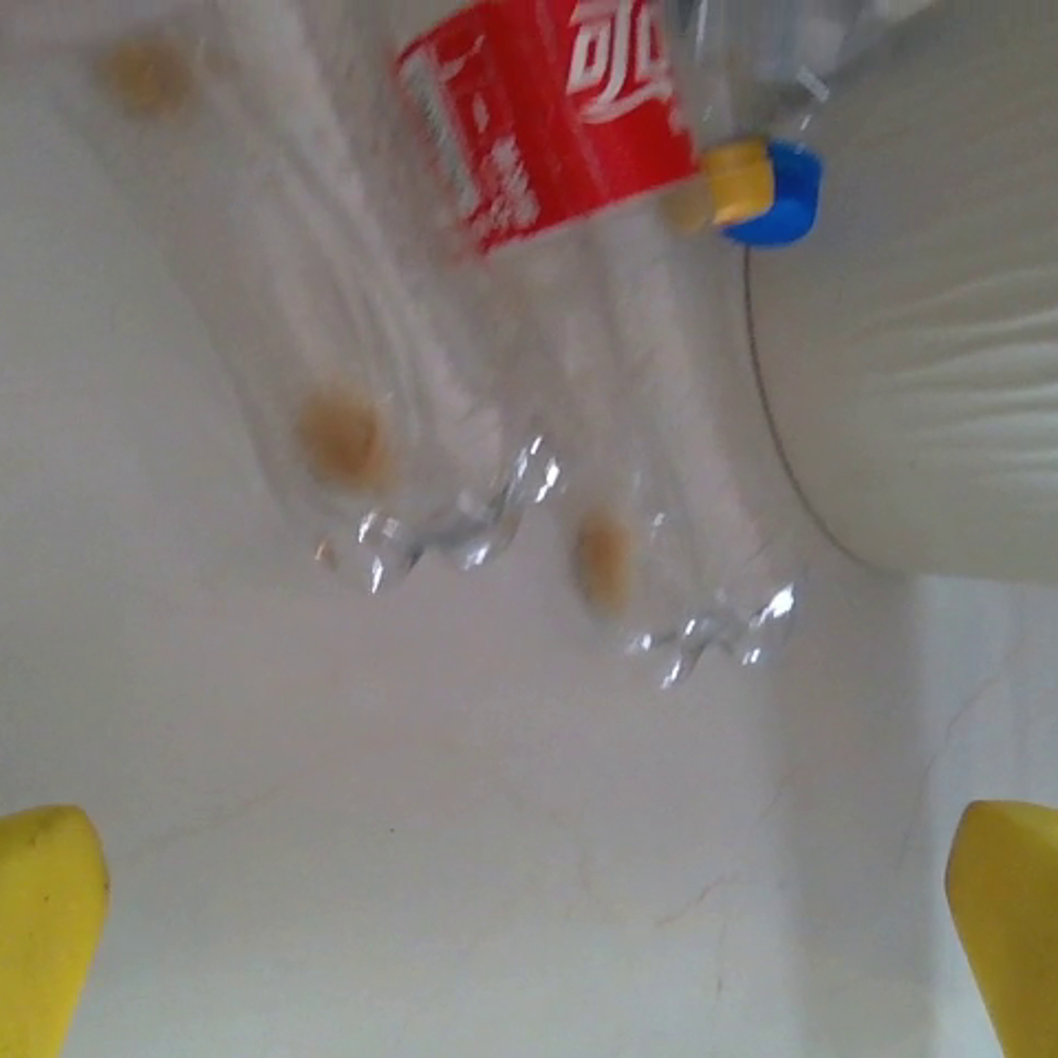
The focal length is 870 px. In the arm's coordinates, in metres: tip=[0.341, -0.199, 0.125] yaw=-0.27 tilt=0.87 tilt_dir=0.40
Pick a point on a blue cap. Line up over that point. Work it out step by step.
Blue cap: pixel (785, 195)
Spot straight below the gripper: (160, 726)
Offset right in the image ≈ 0.156 m
Offset up in the image ≈ 0.135 m
Image right, in the arm's axes = (cos(yaw), sin(yaw)) = (cos(-0.27), sin(-0.27)) = (0.964, -0.267)
Image up, in the arm's axes = (-sin(yaw), cos(yaw)) = (0.267, 0.964)
Move = offset right · image right + offset up · image up = 0.156 · (0.964, -0.267) + 0.135 · (0.267, 0.964) = (0.186, 0.088) m
Goal = tip + move = (0.341, -0.199) + (0.186, 0.088) = (0.527, -0.111) m
Length of the move = √(0.186² + 0.088²) = 0.206 m
Already lined up (within 0.02 m)? 0.206 ≥ 0.02, so no
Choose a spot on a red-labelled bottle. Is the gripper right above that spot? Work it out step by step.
Red-labelled bottle: pixel (554, 111)
Spot straight below the gripper: (160, 726)
Offset right in the image ≈ 0.056 m
Offset up in the image ≈ 0.122 m
Image right, in the arm's axes = (cos(yaw), sin(yaw)) = (cos(-0.27), sin(-0.27)) = (0.964, -0.267)
Image up, in the arm's axes = (-sin(yaw), cos(yaw)) = (0.267, 0.964)
Move = offset right · image right + offset up · image up = 0.056 · (0.964, -0.267) + 0.122 · (0.267, 0.964) = (0.087, 0.103) m
Goal = tip + move = (0.341, -0.199) + (0.087, 0.103) = (0.428, -0.096) m
Length of the move = √(0.087² + 0.103²) = 0.135 m
Lined up (within 0.02 m)? 0.135 ≥ 0.02, so no
